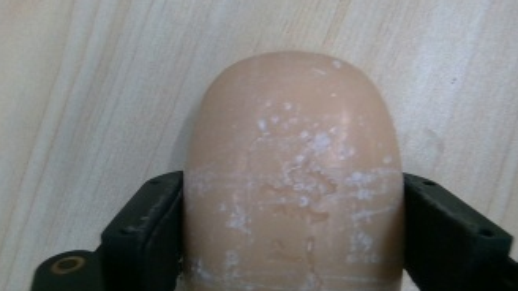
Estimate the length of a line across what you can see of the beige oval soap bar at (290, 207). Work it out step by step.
Real span ≈ 5.0 cm
Edges: (185, 207), (401, 207)
Apparent span = 401 - 185 = 216 px
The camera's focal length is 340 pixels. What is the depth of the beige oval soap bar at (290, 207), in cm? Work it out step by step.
Distance from the camera = focal length · real span / apparent span = 340 · 5.0 / 216 = 7.9 cm
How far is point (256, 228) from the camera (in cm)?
7.2
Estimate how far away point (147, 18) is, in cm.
10.8
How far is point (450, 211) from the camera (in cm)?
7.3
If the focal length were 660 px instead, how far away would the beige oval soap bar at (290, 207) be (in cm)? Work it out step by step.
Distance from the camera = focal length · real span / apparent span = 660 · 5.0 / 216 = 15.3 cm
